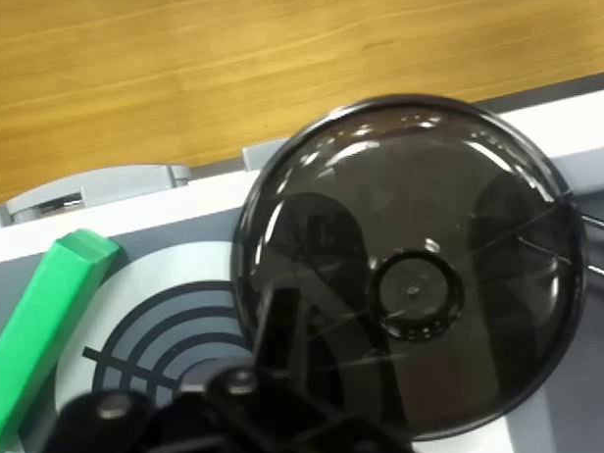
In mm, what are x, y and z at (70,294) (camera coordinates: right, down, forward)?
(-73, 22, 236)

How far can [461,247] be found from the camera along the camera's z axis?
0.233 meters

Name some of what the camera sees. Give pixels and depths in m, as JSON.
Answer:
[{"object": "green block", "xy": [22, 362], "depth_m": 0.240}]

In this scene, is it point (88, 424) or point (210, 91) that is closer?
point (88, 424)

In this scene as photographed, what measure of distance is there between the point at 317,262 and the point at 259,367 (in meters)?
0.117

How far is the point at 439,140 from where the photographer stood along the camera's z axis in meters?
0.232

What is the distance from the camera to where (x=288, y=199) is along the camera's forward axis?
239 mm

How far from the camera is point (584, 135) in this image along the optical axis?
0.239 metres

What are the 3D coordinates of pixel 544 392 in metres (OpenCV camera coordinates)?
(0.088, 0.060, 0.254)

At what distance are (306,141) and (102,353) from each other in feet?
0.352

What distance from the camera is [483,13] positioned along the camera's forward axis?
0.742 meters

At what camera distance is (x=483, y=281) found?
0.768 ft

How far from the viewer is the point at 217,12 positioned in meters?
0.768

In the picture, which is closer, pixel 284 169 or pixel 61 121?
pixel 284 169

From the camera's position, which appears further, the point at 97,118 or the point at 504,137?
the point at 97,118

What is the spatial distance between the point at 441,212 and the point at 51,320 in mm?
129

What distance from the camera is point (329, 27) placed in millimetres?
760
